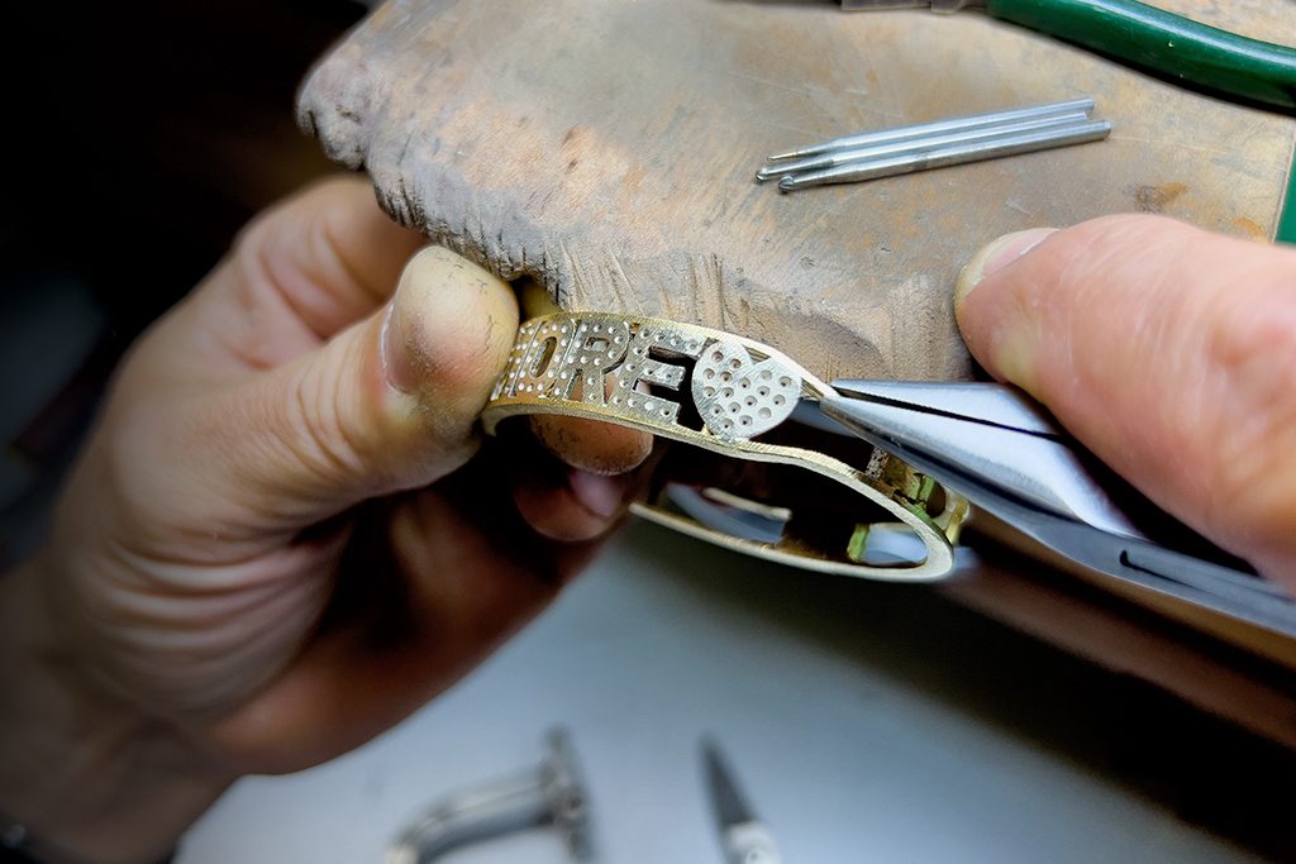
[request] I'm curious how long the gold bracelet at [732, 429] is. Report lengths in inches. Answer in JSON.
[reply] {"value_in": 2.4}
